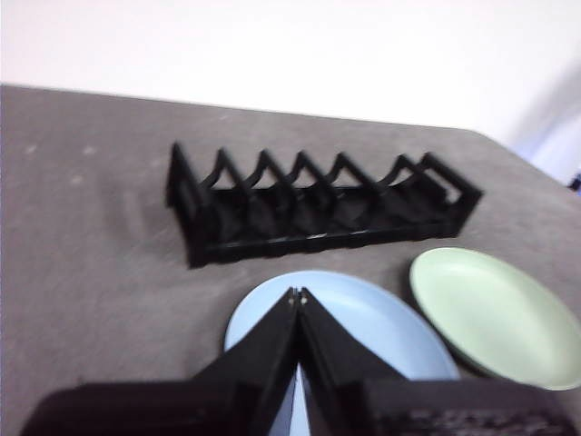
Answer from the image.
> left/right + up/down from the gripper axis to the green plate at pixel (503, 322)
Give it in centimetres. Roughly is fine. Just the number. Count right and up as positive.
23, -20
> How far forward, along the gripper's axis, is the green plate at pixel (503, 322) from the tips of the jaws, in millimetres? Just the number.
283
